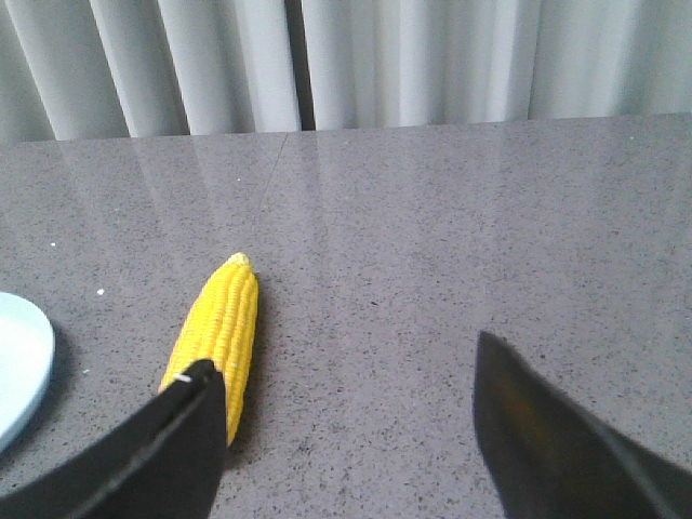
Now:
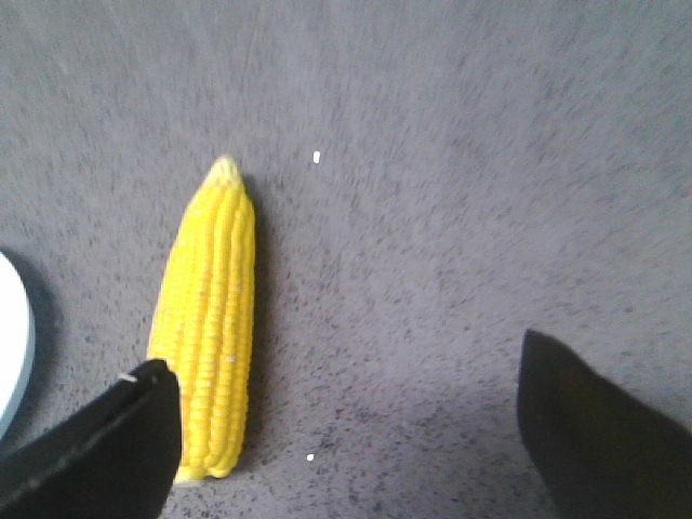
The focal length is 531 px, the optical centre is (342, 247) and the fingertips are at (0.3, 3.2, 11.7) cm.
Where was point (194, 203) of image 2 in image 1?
[215, 274]
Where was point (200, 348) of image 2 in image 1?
[212, 353]
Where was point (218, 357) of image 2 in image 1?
[225, 361]
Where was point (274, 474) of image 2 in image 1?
[257, 470]
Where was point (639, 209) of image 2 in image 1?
[548, 295]
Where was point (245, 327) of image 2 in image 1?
[246, 351]
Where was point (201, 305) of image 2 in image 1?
[216, 327]
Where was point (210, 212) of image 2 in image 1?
[227, 277]
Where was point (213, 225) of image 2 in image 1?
[228, 284]
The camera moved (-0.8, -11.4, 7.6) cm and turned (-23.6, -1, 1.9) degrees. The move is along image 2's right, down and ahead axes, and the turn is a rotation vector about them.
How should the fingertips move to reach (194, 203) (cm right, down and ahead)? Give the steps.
Same point in image 1: (215, 274)
Lens distortion: small
Without the rotation = (215, 274) rotated by (23.6, 1, -1.9) degrees = (214, 51)
Disparity in y = 51 - 203 = -152 px
Pixels from centre = 51 - 247 = -196 px
Depth = (focal length * move down - pixels from centre * move ahead) / disparity = (531 * (-11.4) - (-196) * 7.6) / (-152) = (-6053.4 - (-1489.6)) / (-152) = -4563.8 / (-152) = 30.0 cm
Right of the camera = (x - centre x) * depth / focal length = (194 - 342) * 30.0 / 531 = -8.4 cm
Down from the camera = (y - centre y) * depth / focal length = (203 - 247) * 30.0 / 531 = -2.5 cm
From the fingertips = (right, down, depth) - fingertips = (-8.4, -2.5, 30.0) - (0.3, 3.2, 11.7) = (-8.7, -5.7, 18.3) cm
If I closed now, would that point be between the fingertips? no
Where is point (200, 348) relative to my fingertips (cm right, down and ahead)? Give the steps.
Same point in image 1: (212, 353)
Lens distortion: small
Without the rotation = (212, 353) rotated by (23.6, 1, -1.9) degrees = (222, 135)
Disparity in y = 135 - 348 = -213 px
Pixels from centre = 135 - 247 = -112 px
Depth = (focal length * move down - pixels from centre * move ahead) / disparity = (531 * (-11.4) - (-112) * 7.6) / (-213) = (-6053.4 - (-851.2)) / (-213) = -5202.2 / (-213) = 24.4 cm
Right of the camera = (x - centre x) * depth / focal length = (200 - 342) * 24.4 / 531 = -6.5 cm
Down from the camera = (y - centre y) * depth / focal length = (348 - 247) * 24.4 / 531 = 4.6 cm
From the fingertips = (right, down, depth) - fingertips = (-6.5, 4.6, 24.4) - (0.3, 3.2, 11.7) = (-6.8, 1.4, 12.7) cm
If I closed now, would that point be between the fingertips? no
